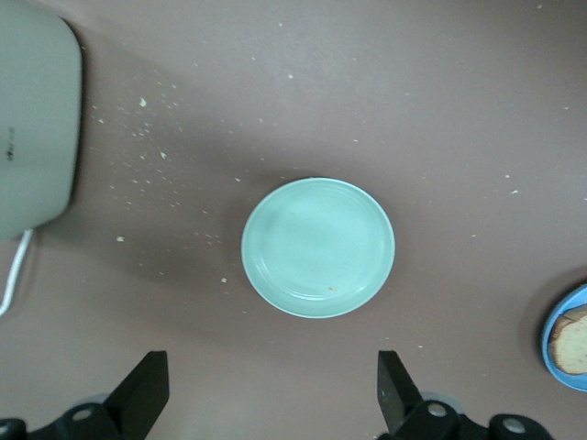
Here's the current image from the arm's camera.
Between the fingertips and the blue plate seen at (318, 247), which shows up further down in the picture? the fingertips
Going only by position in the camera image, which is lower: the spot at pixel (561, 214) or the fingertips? the fingertips
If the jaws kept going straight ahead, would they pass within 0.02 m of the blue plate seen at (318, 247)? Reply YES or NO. NO
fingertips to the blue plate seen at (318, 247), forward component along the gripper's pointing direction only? 0.325 m
